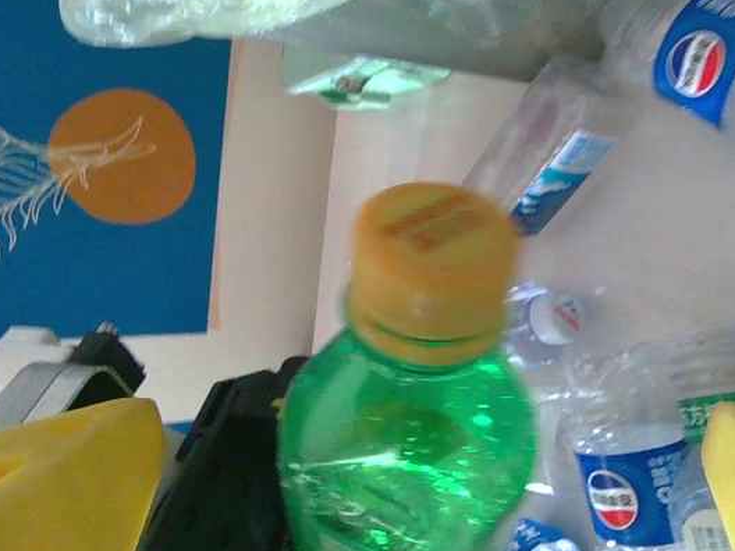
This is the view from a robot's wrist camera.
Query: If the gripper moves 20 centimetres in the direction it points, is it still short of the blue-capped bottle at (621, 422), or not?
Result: nope
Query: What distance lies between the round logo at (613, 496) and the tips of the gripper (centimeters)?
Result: 20.6 centimetres away.
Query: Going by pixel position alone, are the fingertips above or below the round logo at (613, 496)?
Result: The fingertips appear above the round logo at (613, 496) in the image.
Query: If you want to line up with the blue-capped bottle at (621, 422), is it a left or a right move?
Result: right
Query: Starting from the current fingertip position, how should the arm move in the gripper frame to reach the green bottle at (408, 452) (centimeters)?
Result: Looks like 0.5 centimetres left, 1.6 centimetres down and 0.8 centimetres forward.
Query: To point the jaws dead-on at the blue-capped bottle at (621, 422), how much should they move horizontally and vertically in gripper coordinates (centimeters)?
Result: Aligning the claw with the blue-capped bottle at (621, 422) in the gripper frame takes 9.2 centimetres right and 12.8 centimetres down.
